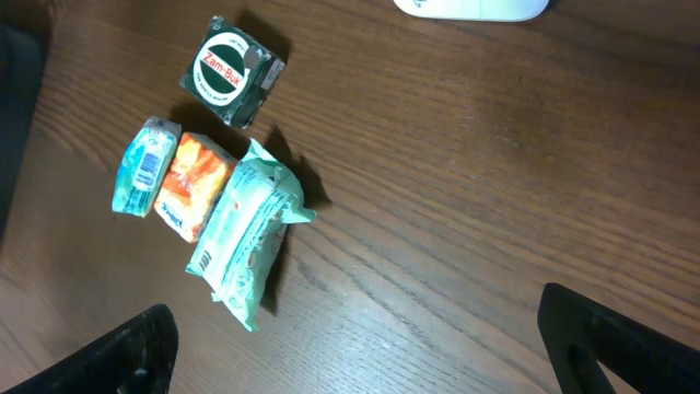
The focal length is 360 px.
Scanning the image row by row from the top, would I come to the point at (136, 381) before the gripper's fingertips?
no
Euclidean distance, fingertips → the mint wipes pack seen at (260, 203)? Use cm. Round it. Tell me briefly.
approx 16 centimeters
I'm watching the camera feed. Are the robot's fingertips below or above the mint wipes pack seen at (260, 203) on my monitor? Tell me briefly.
The robot's fingertips appear below the mint wipes pack seen at (260, 203) in the picture.
